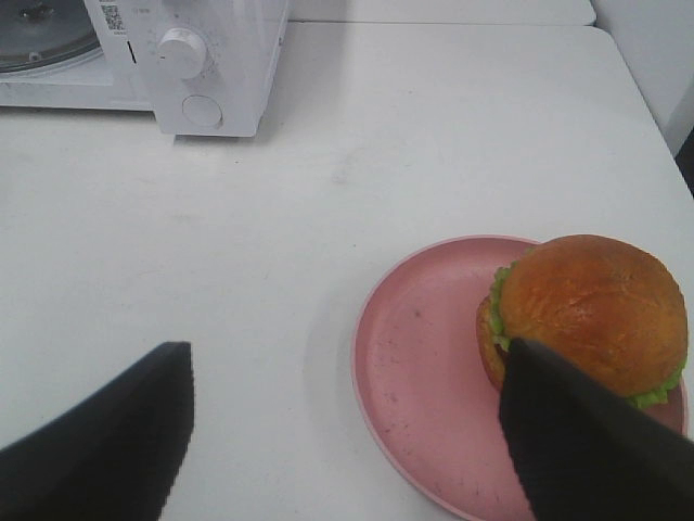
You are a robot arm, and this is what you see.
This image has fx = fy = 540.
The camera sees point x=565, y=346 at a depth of 11.2 in.
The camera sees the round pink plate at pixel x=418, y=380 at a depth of 14.5 in.
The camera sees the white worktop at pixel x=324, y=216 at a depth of 18.9 in.
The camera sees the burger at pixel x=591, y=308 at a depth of 11.0 in.
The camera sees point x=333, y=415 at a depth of 14.2 in.
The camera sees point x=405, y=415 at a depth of 13.9 in.
